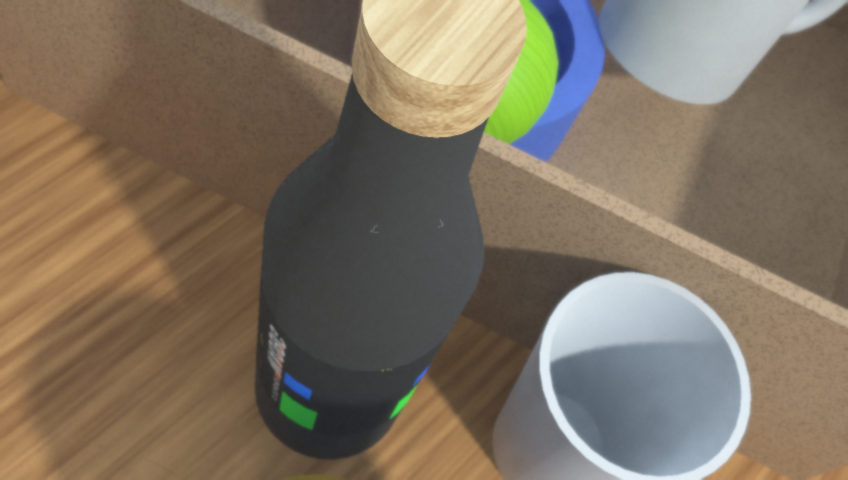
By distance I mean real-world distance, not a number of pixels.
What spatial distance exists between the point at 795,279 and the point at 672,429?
0.143m

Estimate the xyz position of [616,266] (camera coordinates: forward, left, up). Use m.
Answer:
(0.309, -0.065, -0.009)

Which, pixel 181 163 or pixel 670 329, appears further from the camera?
pixel 181 163

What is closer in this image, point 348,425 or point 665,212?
point 348,425

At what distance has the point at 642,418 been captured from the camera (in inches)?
13.60

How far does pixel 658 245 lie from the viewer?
289 mm

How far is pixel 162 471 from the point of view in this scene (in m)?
0.342

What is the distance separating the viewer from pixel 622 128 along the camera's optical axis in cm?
44.7

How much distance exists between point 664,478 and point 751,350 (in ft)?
0.228

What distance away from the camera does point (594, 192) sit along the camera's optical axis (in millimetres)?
287

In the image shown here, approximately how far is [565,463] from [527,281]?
7.8 centimetres

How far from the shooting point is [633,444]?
1.144 ft

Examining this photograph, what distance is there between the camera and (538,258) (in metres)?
0.326

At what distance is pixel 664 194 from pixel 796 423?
13.0 cm

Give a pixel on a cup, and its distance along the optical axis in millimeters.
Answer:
(626, 388), 351 millimeters

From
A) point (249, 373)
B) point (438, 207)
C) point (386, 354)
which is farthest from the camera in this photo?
point (249, 373)

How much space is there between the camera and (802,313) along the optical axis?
11.26 inches

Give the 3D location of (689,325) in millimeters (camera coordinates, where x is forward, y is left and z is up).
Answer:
(307, -89, -29)
